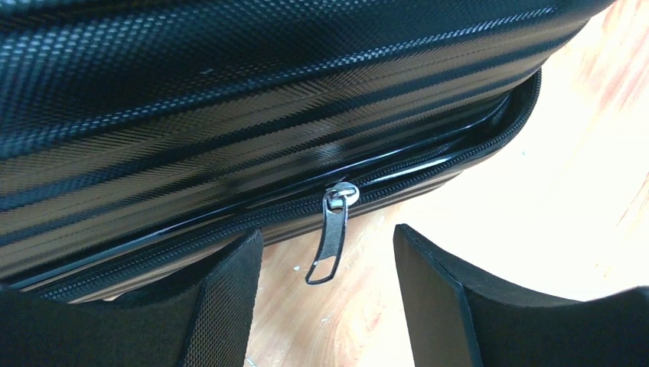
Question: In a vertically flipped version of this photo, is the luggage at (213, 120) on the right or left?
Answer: Left.

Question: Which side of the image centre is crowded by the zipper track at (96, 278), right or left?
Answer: Left.

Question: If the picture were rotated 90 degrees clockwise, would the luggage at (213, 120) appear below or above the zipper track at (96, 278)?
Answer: Below.

